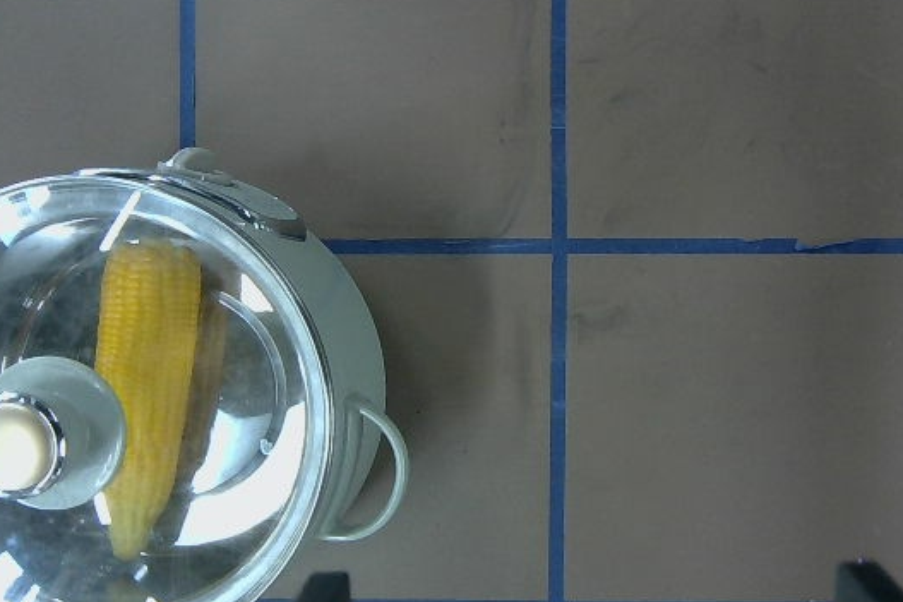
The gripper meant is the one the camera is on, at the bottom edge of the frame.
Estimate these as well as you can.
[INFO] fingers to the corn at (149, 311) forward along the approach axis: 25.9 centimetres
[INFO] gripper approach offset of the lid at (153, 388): 25.0 centimetres
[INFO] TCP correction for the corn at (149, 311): Left: 21.1 centimetres, then up: 2.3 centimetres
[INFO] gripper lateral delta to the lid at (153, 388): Left: 20.7 centimetres
